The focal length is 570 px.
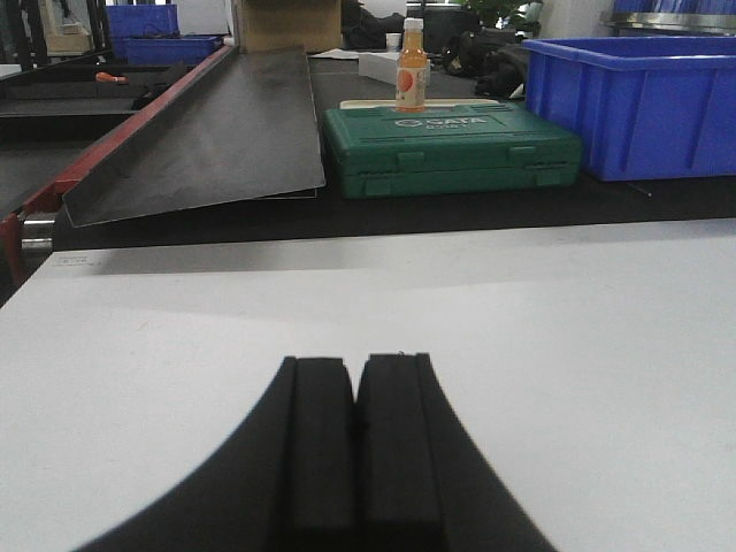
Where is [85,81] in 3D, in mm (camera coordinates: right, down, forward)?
(-1208, -761, 2565)

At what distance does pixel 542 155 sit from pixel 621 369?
1.247 ft

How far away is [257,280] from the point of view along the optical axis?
0.643 metres

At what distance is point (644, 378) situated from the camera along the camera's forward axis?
1.555ft

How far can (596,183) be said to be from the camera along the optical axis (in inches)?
32.69

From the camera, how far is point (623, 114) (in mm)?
783

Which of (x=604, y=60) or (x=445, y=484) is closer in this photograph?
(x=445, y=484)

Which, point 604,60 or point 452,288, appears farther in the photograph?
point 604,60

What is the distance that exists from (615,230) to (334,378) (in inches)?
29.33

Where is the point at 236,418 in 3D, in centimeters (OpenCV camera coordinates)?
(-9.1, 12.8, 43.4)

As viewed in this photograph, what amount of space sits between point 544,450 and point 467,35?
1857mm

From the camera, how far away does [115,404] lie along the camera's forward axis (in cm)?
44.9

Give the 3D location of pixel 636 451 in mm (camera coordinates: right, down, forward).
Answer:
(197, 140, 400)

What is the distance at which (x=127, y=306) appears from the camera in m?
0.589

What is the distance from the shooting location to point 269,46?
2.575 m

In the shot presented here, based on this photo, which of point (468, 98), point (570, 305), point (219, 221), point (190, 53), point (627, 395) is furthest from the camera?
point (190, 53)

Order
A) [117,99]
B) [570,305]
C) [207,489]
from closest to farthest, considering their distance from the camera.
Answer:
[207,489] < [570,305] < [117,99]

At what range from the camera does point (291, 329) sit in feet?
1.798

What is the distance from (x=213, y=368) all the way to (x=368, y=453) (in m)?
0.428

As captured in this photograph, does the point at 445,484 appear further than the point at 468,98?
No

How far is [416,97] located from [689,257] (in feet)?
2.210

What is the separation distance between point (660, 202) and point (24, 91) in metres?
2.303

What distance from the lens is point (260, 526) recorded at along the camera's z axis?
0.069 m
